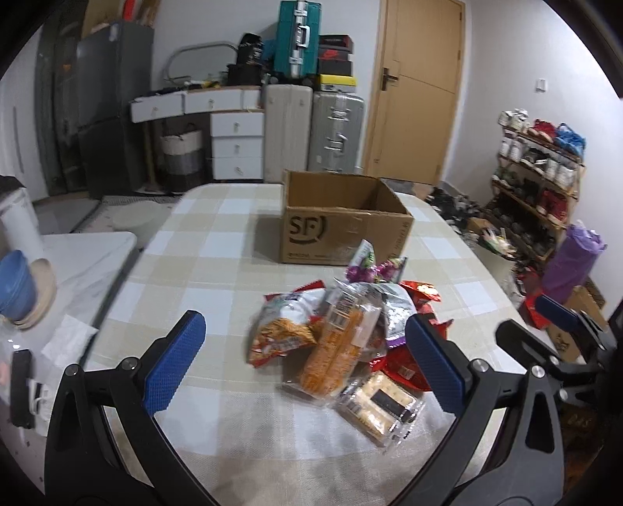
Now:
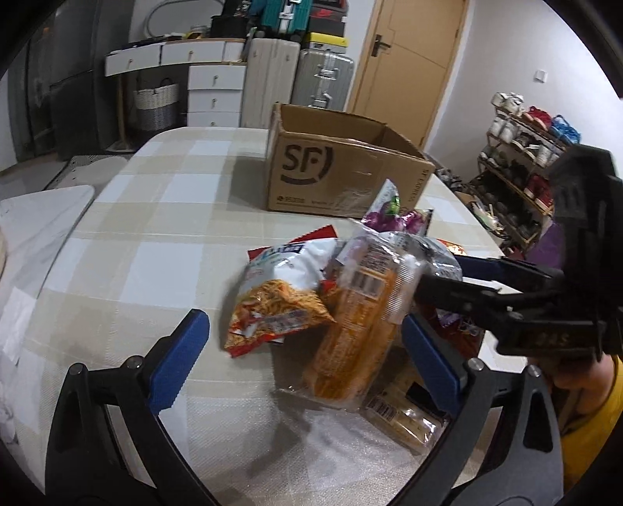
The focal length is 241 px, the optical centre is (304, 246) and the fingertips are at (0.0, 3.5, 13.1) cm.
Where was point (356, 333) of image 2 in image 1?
[329, 349]
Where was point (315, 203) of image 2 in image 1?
[317, 256]
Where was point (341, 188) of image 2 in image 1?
[336, 244]
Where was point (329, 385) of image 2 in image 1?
[311, 380]
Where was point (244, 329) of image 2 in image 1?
[262, 348]
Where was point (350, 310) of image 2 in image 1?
[327, 335]
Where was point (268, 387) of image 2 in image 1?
[277, 385]
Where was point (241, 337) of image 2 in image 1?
[260, 354]
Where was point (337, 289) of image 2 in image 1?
[322, 322]
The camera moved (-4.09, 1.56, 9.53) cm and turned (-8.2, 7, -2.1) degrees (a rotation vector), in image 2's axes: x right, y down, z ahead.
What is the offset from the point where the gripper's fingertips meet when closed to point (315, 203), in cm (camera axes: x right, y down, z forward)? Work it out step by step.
Match in image 1: (317, 256)
Lens distortion: small
Corrected for the turn = (317, 256) rotated by (8.2, -7, 2.1) degrees = (288, 221)
Parallax in x = 288 − 315 = -27 px
Pixels from centre = 288 − 304 = -16 px
Depth = (focal length × move right − pixels from centre × move ahead) / parallax = (241 × (-4.09) − (-16) × 9.53) / (-27) = (-985.69 − (-152.48)) / (-27) = -833.21 / (-27) = 30.9 cm
Right of the camera = (x − centre x) × depth / focal length = (315 − 304) × 30.9 / 241 = 1.4 cm
Down from the camera = (y − centre y) × depth / focal length = (203 − 246) × 30.9 / 241 = -5.5 cm
From the fingertips = (right, down, depth) − fingertips = (1.4, -5.5, 30.9) − (0.0, 3.5, 13.1) = (1.4, -9.0, 17.8) cm
Between the fingers? no
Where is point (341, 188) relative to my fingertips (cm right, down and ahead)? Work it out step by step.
Match in image 1: (336, 244)
Lens distortion: small
Corrected for the turn = (336, 244) rotated by (8.2, -7, 2.1) degrees = (307, 210)
Parallax in x = 307 − 341 = -34 px
Pixels from centre = 307 − 304 = 3 px
Depth = (focal length × move right − pixels from centre × move ahead) / parallax = (241 × (-4.09) − 3 × 9.53) / (-34) = (-985.69 − 28.59) / (-34) = -1014.28 / (-34) = 29.8 cm
Right of the camera ≈ 4.7 cm
Down from the camera ≈ -7.3 cm
From the fingertips = (right, down, depth) − fingertips = (4.7, -7.3, 29.8) − (0.0, 3.5, 13.1) = (4.7, -10.8, 16.7) cm
Between the fingers? no
